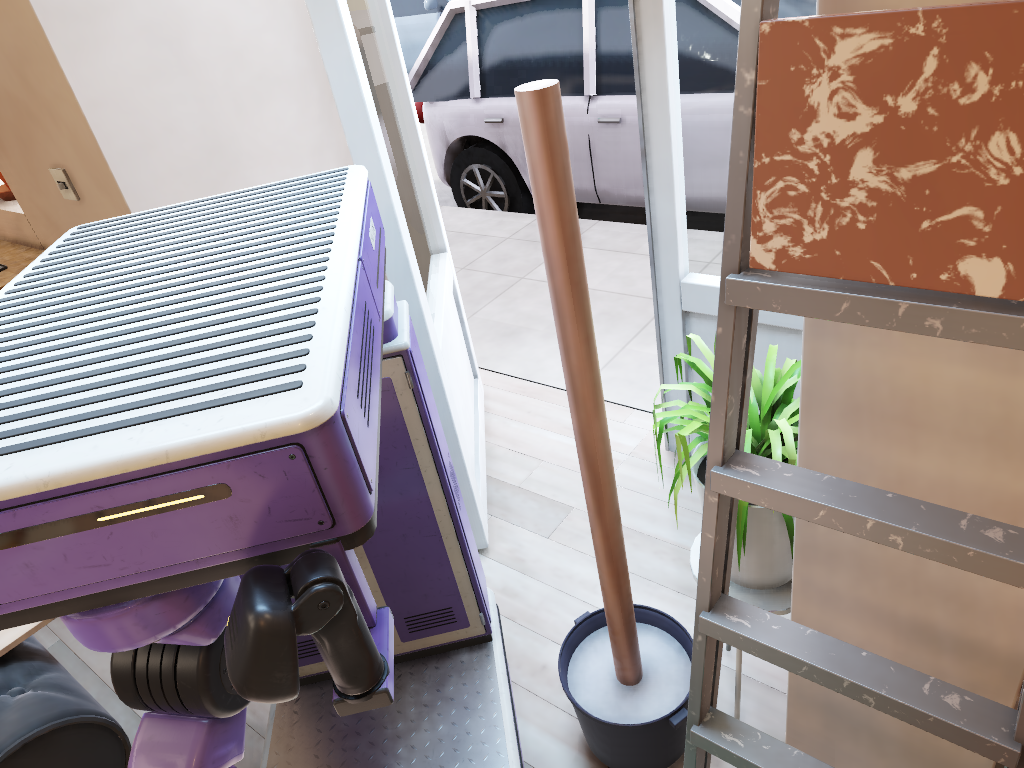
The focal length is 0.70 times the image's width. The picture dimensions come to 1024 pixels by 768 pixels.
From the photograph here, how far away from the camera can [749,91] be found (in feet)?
2.143

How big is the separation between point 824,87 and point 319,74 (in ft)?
6.057

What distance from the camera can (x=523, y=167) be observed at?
421.4cm

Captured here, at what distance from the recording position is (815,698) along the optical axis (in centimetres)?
120.0

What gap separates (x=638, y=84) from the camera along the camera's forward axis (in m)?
1.699

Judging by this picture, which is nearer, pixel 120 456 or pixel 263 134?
pixel 120 456

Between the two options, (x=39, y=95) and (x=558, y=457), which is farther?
(x=558, y=457)

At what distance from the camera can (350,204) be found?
3.299 ft

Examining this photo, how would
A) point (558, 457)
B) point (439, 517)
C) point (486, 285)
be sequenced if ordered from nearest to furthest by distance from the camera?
point (439, 517), point (558, 457), point (486, 285)

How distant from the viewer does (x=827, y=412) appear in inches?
35.22

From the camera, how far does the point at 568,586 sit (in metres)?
1.940

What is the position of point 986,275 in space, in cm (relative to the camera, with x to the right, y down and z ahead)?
(38.7, -8.9, 59.6)

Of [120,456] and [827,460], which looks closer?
[120,456]

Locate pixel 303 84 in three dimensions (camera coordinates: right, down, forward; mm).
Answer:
(-598, -859, 2093)

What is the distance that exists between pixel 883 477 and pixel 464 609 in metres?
0.913

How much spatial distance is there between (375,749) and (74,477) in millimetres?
1095

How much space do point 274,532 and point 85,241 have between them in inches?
28.66

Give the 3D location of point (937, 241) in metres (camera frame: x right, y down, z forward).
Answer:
(0.354, -0.119, 0.607)

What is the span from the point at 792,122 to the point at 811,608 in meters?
0.755

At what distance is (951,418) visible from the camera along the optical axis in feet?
2.634

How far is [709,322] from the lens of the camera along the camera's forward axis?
1968mm

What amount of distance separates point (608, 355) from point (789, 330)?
3.546ft

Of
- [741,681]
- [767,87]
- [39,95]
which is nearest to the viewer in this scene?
[767,87]
